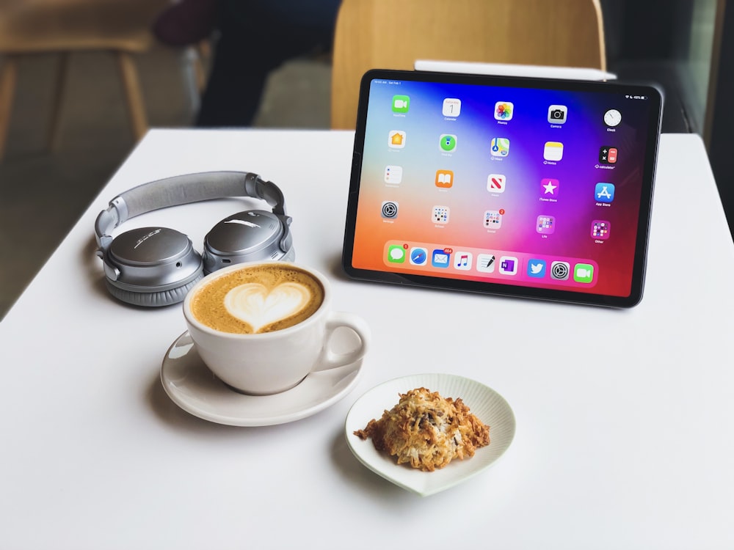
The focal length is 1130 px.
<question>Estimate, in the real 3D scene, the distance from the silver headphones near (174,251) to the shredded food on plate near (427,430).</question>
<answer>11.3 inches.</answer>
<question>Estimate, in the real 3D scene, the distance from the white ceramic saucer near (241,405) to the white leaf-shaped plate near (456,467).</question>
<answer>6.1 inches.</answer>
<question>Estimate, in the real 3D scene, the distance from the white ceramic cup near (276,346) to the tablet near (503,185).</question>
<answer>10.4 inches.</answer>
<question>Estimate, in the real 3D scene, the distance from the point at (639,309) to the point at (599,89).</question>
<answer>6.8 inches.</answer>
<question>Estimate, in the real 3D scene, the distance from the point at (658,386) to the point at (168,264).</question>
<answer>15.0 inches.</answer>
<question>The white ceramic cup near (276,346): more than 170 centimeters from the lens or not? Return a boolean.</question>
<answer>False</answer>
